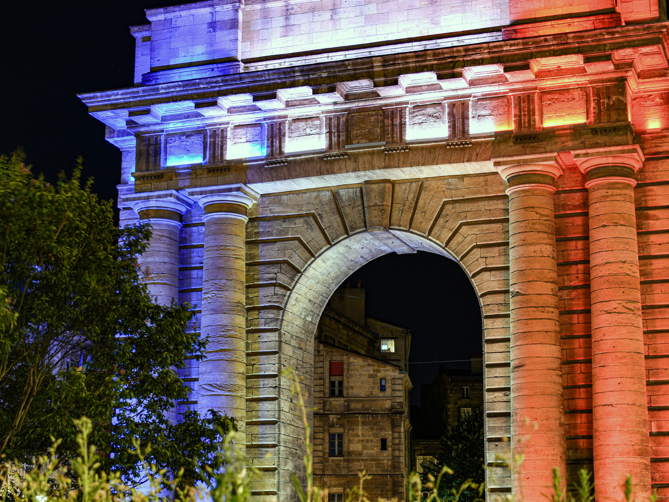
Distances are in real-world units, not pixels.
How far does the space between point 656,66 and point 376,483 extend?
129 ft

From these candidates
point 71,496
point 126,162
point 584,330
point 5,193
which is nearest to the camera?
point 71,496

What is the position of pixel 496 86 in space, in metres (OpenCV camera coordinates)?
(4.29, -4.36, 24.32)

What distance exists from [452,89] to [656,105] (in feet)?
17.8

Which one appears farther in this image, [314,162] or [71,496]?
[314,162]

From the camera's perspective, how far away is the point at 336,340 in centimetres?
6500

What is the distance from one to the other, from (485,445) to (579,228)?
618 centimetres

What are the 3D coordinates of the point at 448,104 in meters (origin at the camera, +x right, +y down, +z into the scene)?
(3.07, -3.95, 24.88)

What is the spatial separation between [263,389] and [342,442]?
3469 cm

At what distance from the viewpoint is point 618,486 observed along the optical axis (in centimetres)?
2097

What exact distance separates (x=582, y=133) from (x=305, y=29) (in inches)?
349

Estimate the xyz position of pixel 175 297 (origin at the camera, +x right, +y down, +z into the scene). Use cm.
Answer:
(-467, 137, 2706)

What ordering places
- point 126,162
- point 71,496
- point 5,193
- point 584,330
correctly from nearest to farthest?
point 71,496, point 5,193, point 584,330, point 126,162

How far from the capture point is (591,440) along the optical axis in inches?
896

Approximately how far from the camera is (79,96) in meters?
27.8

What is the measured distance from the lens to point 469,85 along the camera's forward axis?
80.2ft

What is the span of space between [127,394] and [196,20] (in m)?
14.6

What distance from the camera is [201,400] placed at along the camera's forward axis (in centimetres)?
2521

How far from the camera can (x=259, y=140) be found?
26.6 meters

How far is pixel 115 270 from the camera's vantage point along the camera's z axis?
61.8ft

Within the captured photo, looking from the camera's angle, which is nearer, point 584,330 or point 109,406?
point 109,406

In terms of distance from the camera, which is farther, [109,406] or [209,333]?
[209,333]

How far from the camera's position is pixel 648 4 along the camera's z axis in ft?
80.9
